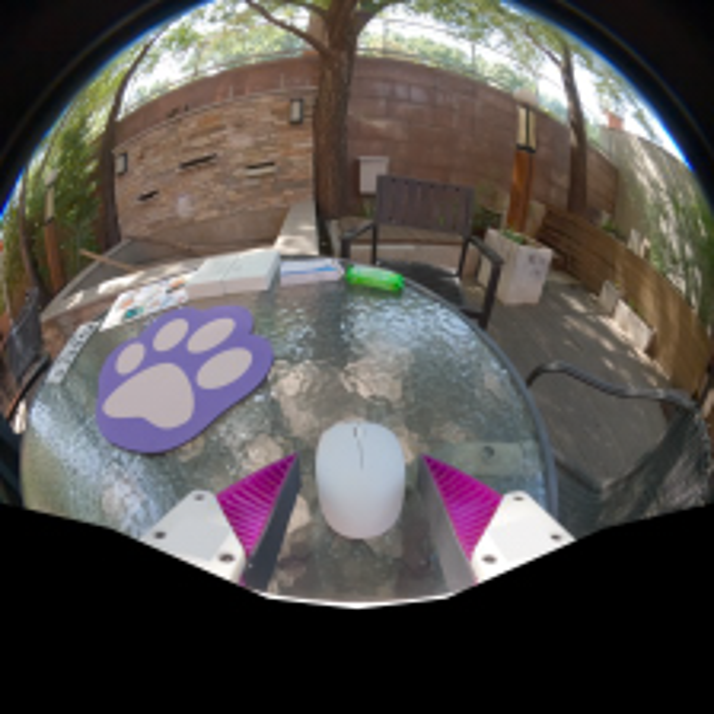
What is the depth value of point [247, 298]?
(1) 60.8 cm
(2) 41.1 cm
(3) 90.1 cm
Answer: (2)
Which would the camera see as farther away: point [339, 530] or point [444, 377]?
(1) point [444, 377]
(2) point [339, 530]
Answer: (1)
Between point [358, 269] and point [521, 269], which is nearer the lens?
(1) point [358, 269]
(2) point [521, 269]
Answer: (1)
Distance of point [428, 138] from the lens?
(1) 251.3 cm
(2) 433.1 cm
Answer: (1)
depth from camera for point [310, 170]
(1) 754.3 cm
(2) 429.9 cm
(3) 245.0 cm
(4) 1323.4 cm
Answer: (3)
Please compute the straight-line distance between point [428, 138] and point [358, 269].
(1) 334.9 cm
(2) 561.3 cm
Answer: (1)
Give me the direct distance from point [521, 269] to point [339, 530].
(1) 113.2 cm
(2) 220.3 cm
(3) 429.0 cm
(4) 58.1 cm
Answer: (2)
